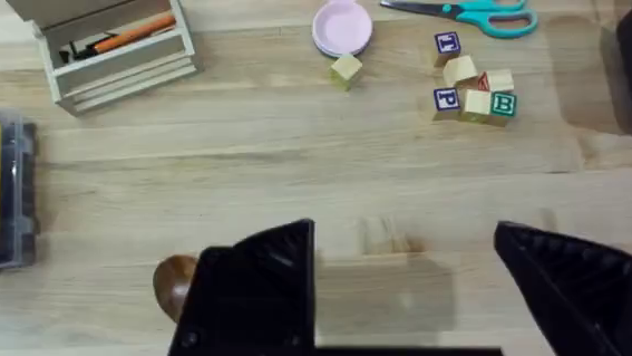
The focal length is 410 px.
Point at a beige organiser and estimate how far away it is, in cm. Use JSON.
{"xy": [93, 82], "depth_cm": 55.0}
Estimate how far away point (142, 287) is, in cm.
49.1
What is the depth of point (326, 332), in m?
0.47
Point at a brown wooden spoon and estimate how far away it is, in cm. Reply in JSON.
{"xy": [175, 269], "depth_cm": 47.2}
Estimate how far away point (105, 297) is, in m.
0.49
